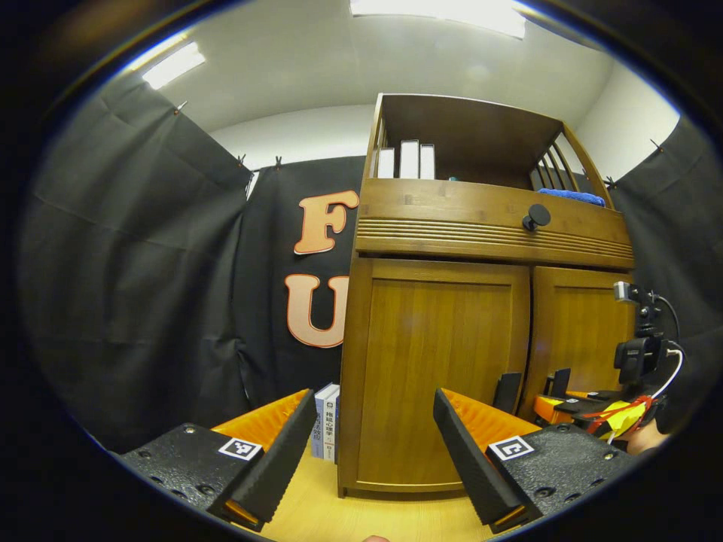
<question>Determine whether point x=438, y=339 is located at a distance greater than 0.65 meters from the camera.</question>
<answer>No</answer>
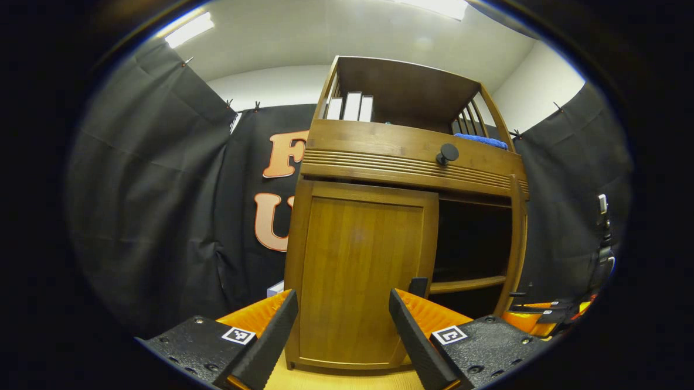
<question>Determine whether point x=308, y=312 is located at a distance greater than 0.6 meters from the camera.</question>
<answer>No</answer>
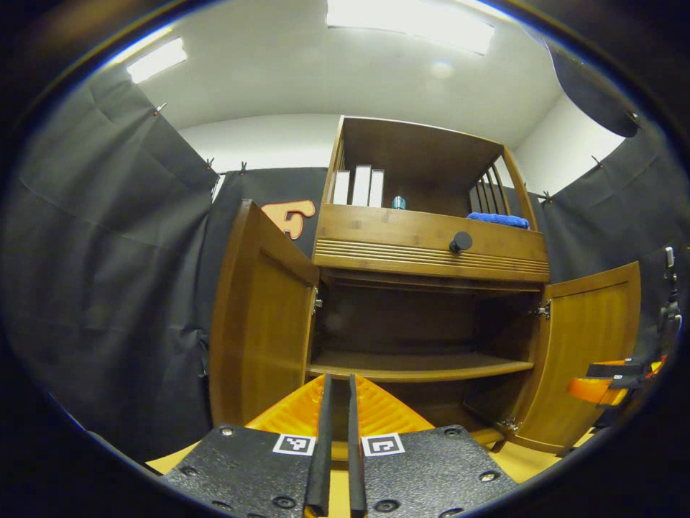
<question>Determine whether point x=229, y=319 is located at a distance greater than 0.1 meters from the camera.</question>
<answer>Yes</answer>
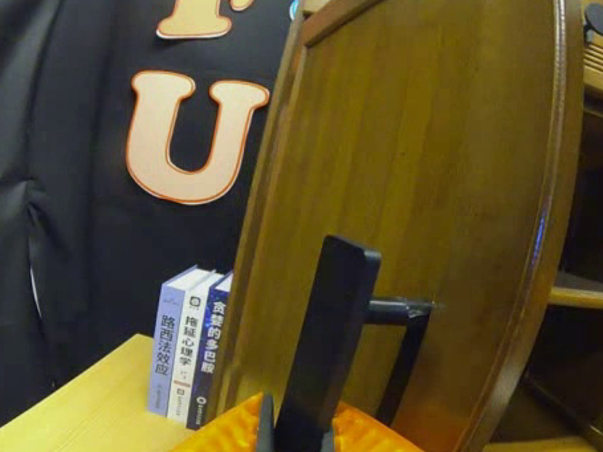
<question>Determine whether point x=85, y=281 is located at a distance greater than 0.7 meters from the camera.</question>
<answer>Yes</answer>
